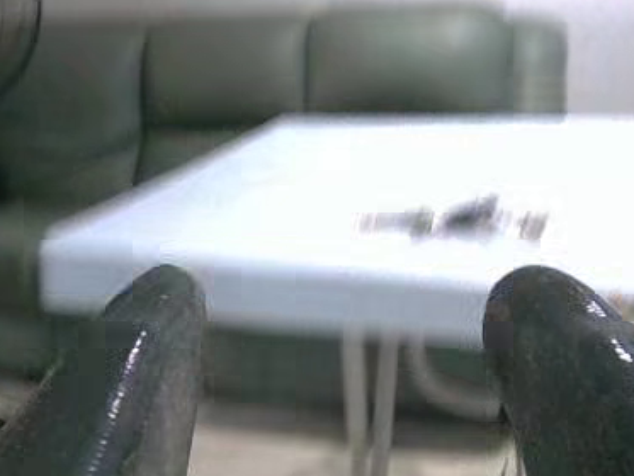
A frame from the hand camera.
The depth of the spot at (597, 232) is 50.6 centimetres.
The camera sees the spot at (616, 267) at a depth of 43.1 centimetres.
The camera sees the spot at (84, 364) at a depth of 7.0 centimetres.
